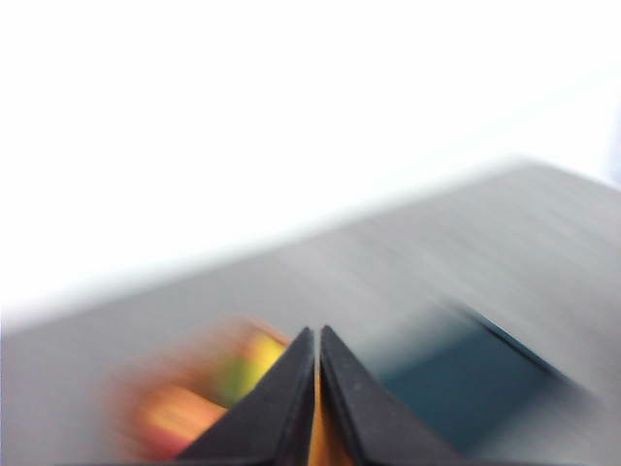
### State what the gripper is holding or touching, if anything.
The photo is too blurry to be sure, though something orange shows right by the dark gripper fingers.

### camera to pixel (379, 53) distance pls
77.1 cm

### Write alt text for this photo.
A very blurry view of a grey surface with orange, red and yellow shapes and a dark flat rectangle, with dark gripper fingers at the bottom.

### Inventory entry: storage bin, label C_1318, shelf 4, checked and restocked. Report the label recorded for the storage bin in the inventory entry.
The storage bin's label is C_1318.

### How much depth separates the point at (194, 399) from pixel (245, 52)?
18.5 cm

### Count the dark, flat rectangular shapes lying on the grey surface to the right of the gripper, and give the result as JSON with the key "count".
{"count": 1}

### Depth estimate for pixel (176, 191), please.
68.9 cm

